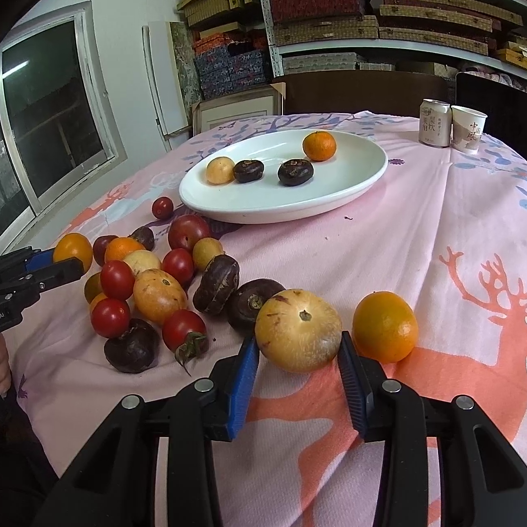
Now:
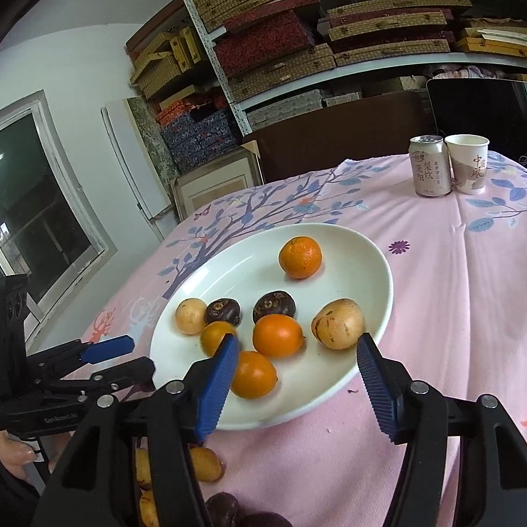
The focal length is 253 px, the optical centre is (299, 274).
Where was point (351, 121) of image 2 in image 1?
[378, 87]
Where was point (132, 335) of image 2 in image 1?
[149, 196]
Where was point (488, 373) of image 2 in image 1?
[453, 225]
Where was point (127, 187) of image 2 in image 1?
[151, 102]
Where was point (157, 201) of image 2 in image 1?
[175, 120]
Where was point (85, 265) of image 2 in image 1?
[92, 167]
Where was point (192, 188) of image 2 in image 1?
[212, 114]
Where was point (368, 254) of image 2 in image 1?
[372, 150]
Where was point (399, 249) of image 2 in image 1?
[395, 162]
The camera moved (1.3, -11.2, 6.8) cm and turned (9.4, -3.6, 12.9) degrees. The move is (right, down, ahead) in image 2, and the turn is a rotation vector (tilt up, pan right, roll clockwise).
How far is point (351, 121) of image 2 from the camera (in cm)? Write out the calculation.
In image 1: (378, 87)
Lens distortion: too large to triangulate
Depth by eye ≈ 96.6 cm
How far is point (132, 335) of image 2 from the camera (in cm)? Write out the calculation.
In image 1: (149, 196)
Lens distortion: too large to triangulate
Depth by eye ≈ 32.2 cm
